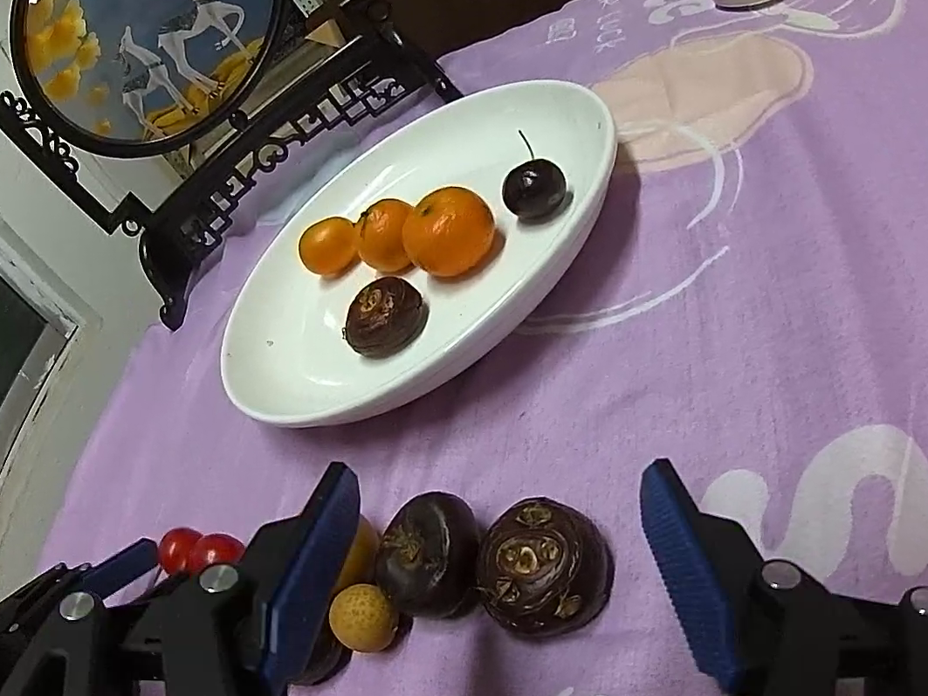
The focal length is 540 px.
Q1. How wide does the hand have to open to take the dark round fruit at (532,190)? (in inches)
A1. 1.2 inches

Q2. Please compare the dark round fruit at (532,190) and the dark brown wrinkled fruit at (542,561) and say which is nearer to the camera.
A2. The dark brown wrinkled fruit

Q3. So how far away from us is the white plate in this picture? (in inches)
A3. 11.3 inches

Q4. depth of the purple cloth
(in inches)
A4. 5.8 inches

